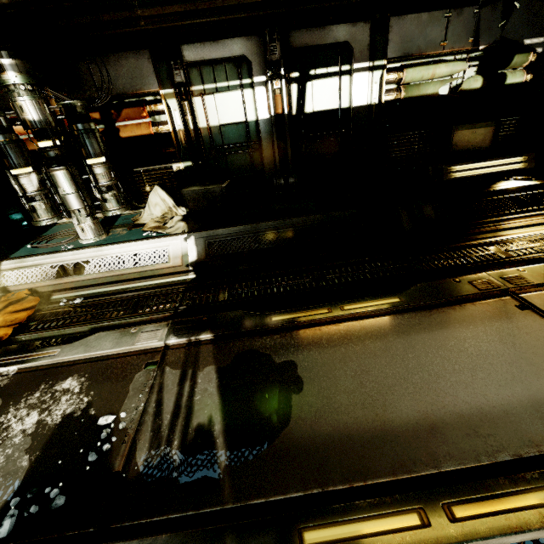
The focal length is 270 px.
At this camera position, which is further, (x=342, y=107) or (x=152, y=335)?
(x=342, y=107)

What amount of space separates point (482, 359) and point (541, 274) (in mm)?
1612

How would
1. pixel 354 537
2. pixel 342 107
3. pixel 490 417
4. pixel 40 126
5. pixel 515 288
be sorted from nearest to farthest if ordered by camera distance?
pixel 354 537 < pixel 490 417 < pixel 515 288 < pixel 40 126 < pixel 342 107

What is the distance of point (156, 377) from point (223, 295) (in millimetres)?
1250

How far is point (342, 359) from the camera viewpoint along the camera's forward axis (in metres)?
2.34

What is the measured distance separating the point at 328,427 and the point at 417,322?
139cm

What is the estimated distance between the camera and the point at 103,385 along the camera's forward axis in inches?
94.7

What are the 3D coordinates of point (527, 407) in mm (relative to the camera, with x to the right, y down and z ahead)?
(1705, 905, 1815)

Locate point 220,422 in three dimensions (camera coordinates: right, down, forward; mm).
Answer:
(-375, 1094, 1983)

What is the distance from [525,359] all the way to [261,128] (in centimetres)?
513

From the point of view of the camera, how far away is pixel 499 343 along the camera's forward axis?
2.29 metres

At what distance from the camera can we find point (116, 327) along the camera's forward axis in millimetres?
3184

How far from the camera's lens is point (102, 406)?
2.22m

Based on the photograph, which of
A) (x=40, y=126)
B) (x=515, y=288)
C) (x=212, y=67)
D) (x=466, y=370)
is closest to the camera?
(x=466, y=370)

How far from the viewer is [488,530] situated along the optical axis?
1.30 meters

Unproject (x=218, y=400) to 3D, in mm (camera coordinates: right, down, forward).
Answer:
(-424, 1012, 2137)

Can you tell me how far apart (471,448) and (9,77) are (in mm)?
5839

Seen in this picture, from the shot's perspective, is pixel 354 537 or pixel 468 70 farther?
pixel 468 70

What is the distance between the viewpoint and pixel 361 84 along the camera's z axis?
5.04 m

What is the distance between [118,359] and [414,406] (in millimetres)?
2610

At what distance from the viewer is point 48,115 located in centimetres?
367

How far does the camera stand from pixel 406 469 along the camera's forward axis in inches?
62.7

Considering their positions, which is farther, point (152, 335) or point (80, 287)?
point (80, 287)
